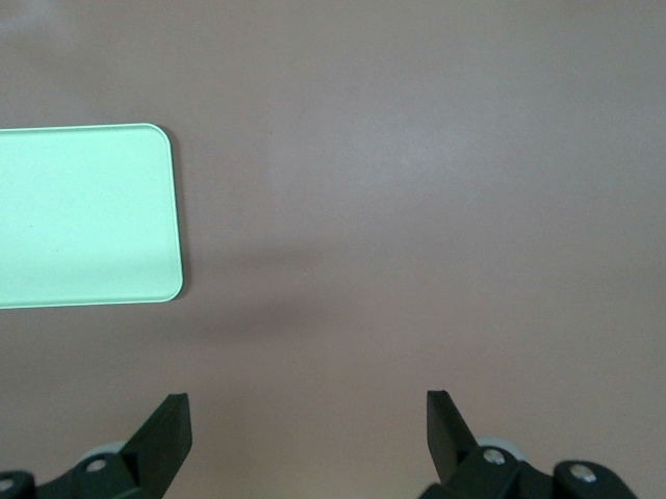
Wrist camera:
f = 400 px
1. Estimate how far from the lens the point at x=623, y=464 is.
Estimated at 0.661 m.
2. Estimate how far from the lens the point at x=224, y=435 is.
Estimated at 0.656 m.
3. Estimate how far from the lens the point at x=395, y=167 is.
Estimated at 0.593 m.
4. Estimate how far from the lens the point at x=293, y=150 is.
Estimated at 0.590 m.
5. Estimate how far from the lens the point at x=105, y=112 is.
Estimated at 0.582 m.
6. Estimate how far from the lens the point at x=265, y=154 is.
Estimated at 0.590 m.
